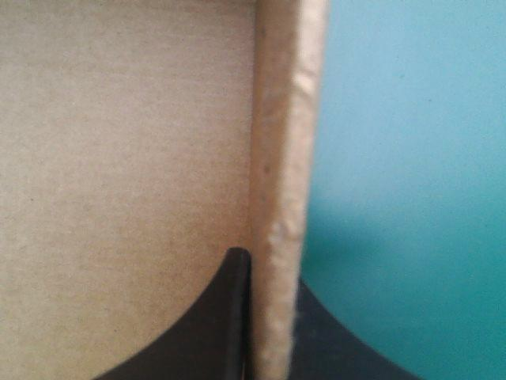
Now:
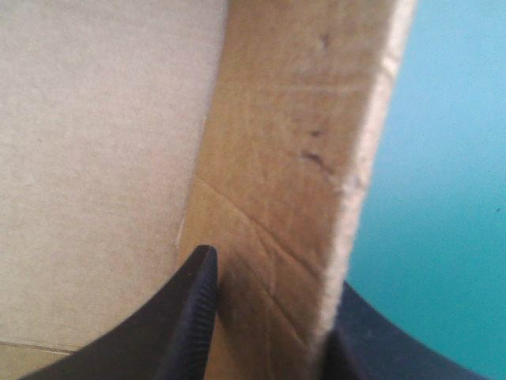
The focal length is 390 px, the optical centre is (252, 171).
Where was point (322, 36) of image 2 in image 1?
moved
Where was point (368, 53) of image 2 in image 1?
moved
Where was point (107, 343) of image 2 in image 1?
on the gripper
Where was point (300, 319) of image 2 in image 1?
on the gripper
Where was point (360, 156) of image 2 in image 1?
moved
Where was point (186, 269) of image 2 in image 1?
on the gripper
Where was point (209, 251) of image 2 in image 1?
on the gripper
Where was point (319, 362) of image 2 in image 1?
on the gripper
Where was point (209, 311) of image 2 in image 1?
on the gripper
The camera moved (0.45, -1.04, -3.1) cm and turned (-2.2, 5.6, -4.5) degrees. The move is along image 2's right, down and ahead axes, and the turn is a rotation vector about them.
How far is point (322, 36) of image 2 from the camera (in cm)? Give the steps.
Match in image 1: it moved, so can't triangulate
Depth by eye: about 9.0 cm
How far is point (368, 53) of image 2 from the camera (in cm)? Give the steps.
Match in image 1: it moved, so can't triangulate
Depth by eye: about 7.4 cm
